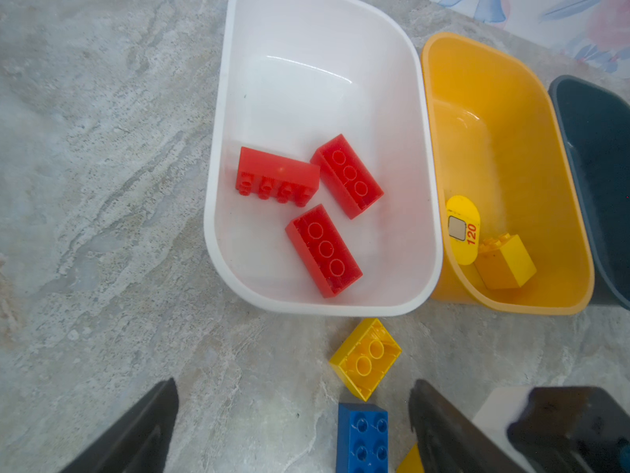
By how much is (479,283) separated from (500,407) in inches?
7.25

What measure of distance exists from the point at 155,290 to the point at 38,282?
7.0 cm

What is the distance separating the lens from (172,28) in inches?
9.40

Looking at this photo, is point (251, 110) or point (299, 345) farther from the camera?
point (251, 110)

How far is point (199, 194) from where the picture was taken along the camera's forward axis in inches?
8.25

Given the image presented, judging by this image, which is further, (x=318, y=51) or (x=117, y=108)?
(x=318, y=51)

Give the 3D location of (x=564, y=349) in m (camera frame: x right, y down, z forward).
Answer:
(0.273, 0.116, 0.313)

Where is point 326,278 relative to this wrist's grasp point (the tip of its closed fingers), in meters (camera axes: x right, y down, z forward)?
(0.016, -0.023, 0.111)

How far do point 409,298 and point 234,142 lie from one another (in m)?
0.181

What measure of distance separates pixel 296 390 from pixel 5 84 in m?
0.302

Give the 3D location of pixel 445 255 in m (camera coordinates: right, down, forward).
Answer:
(0.093, 0.013, 0.200)

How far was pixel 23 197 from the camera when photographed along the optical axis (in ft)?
0.544

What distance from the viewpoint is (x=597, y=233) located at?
0.376 metres

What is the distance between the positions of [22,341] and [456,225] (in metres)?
0.333

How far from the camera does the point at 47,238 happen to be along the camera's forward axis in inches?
6.50

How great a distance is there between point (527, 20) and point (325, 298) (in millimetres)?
556

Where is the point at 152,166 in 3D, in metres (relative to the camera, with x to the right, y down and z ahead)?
(-0.130, -0.052, 0.202)

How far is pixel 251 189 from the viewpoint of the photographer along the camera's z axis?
21.3 centimetres

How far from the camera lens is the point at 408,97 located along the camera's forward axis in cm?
24.3

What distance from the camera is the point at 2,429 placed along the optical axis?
136 millimetres

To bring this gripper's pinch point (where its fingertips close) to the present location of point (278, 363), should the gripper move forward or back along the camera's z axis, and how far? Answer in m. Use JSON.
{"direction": "forward", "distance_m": 0.107}

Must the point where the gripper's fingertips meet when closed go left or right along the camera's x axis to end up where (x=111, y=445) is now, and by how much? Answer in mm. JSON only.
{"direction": "left", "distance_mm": 40}

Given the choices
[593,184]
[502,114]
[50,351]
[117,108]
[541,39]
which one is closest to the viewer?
[50,351]

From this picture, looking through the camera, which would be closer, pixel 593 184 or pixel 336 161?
pixel 336 161

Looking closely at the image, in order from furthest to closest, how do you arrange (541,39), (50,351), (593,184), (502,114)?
(541,39)
(593,184)
(502,114)
(50,351)

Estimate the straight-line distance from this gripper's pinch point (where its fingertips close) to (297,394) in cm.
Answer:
12.2

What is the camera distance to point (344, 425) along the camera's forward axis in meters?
0.194
